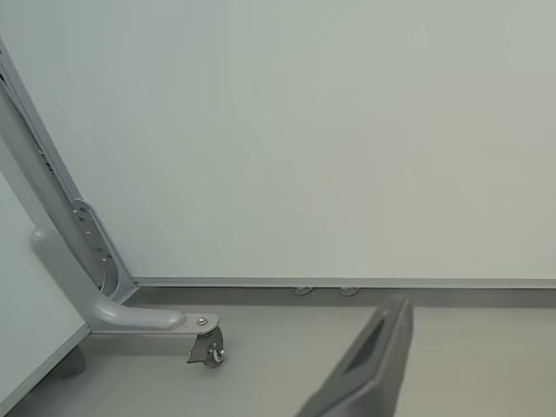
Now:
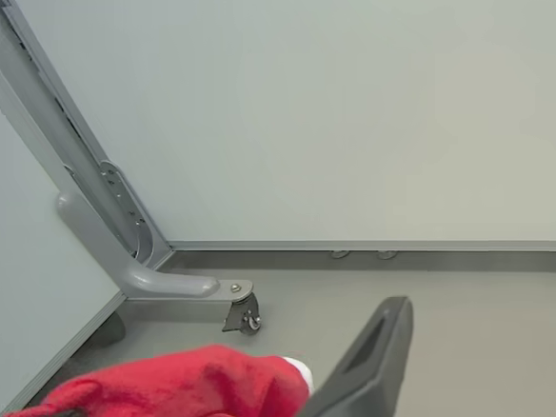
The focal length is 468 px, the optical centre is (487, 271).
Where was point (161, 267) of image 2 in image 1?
[126, 301]
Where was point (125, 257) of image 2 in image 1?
[93, 291]
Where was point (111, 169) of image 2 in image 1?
[83, 207]
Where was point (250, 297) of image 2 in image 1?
[216, 330]
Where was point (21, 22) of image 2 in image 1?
[10, 69]
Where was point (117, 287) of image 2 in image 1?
[83, 320]
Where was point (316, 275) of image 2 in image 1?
[280, 311]
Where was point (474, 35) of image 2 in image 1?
[433, 100]
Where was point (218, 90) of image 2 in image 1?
[197, 138]
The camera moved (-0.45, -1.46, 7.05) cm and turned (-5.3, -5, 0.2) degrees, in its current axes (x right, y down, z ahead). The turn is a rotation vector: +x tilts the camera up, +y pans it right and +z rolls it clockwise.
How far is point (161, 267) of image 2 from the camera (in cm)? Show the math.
Match in image 1: (126, 301)
Lens distortion: too large to triangulate
Estimated depth: about 83.2 cm
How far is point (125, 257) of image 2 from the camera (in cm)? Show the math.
Match in image 1: (93, 291)
Lens distortion: too large to triangulate
Estimated depth: about 68.7 cm
